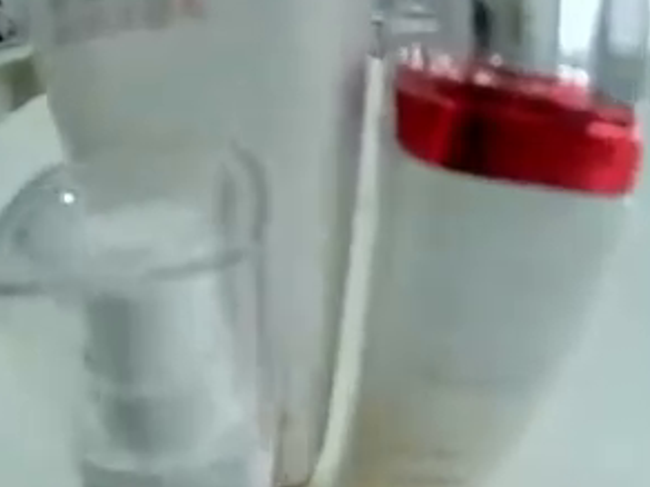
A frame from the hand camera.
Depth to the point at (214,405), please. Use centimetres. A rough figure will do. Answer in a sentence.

It's about 5 cm away.

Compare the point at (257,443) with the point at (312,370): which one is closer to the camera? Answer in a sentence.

It's the point at (257,443).

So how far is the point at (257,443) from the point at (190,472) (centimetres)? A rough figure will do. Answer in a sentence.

It comes to 1 cm.

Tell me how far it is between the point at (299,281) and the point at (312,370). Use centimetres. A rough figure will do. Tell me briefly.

About 2 cm, straight-line.

